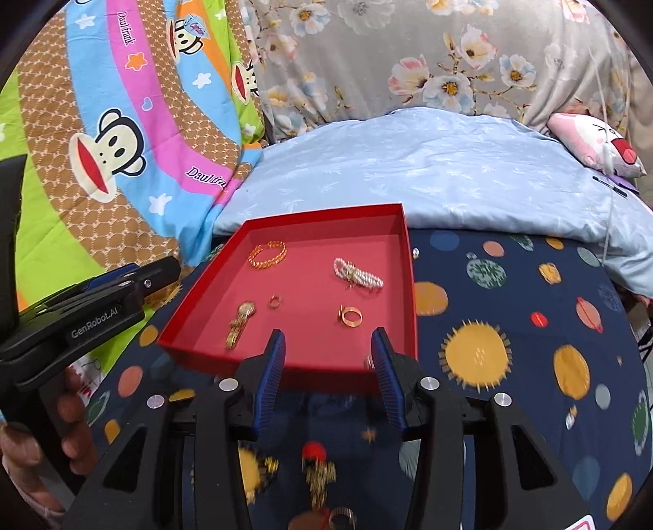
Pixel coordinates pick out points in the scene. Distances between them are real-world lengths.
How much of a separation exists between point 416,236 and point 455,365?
7.91 inches

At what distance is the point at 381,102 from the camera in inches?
34.12

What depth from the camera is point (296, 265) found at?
34.0 cm

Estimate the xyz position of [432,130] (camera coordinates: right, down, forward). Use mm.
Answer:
(359, -495, 714)

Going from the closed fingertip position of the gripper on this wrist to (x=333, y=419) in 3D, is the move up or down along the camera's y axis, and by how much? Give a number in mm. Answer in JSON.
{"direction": "down", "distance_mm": 76}

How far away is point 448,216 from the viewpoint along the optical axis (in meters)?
0.316

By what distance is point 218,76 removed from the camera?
572 millimetres

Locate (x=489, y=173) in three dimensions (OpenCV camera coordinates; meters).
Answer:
(0.327, -0.205, 0.406)

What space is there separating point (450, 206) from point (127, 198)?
573 millimetres

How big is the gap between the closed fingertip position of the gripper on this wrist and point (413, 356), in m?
0.065

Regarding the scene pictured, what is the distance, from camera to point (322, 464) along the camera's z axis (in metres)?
0.147

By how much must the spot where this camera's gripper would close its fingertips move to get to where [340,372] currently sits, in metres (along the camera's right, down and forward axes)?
(0.007, 0.028, 0.029)

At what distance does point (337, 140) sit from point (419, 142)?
29.2 cm

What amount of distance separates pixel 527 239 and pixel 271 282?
0.376 metres

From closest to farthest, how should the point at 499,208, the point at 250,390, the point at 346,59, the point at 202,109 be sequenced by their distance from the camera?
the point at 250,390 → the point at 499,208 → the point at 202,109 → the point at 346,59

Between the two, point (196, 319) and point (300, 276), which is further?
point (300, 276)

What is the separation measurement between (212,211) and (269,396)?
46.0 centimetres

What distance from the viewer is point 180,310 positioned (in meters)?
0.243

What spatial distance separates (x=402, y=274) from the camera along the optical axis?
11.16 inches

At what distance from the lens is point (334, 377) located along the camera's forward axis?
16.5 centimetres

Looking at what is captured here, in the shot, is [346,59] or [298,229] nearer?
[298,229]

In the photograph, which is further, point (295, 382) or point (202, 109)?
point (202, 109)

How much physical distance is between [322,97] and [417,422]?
3.822 feet

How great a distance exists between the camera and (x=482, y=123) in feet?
2.339

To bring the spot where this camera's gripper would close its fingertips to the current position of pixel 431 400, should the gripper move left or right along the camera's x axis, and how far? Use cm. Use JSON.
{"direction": "right", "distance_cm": 3.2}

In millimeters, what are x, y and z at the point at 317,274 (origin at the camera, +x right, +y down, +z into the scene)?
(-13, 0, 316)

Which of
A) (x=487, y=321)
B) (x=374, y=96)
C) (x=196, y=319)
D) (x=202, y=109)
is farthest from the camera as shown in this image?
(x=374, y=96)
